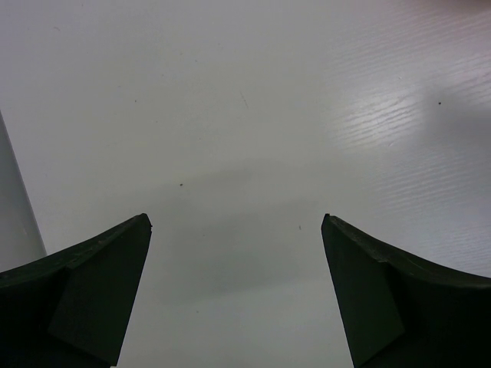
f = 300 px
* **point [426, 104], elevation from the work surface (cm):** 0.0
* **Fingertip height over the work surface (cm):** 14.9
